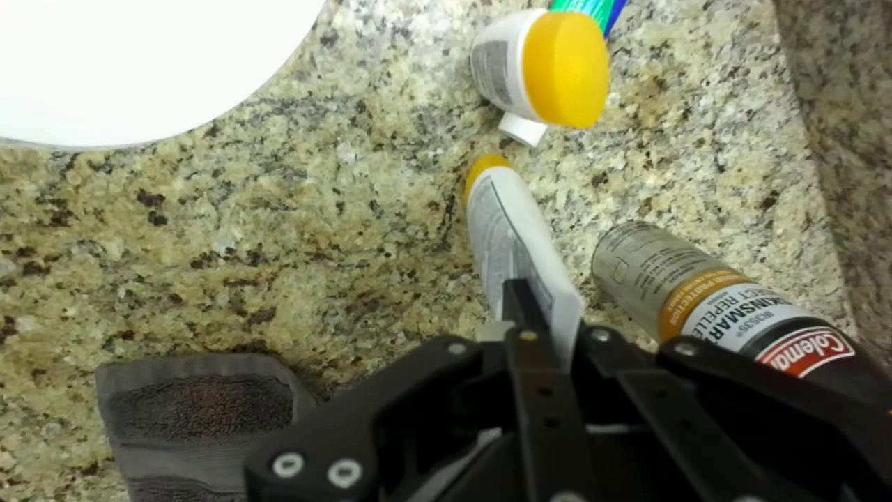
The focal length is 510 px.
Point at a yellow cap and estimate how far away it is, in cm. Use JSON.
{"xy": [565, 47], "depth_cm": 16.8}
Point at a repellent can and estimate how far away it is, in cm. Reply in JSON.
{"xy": [683, 293], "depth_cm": 23.7}
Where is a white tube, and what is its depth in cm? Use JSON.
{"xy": [516, 255], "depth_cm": 17.1}
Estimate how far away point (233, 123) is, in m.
0.255
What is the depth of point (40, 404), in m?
0.294
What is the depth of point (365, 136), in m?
0.266
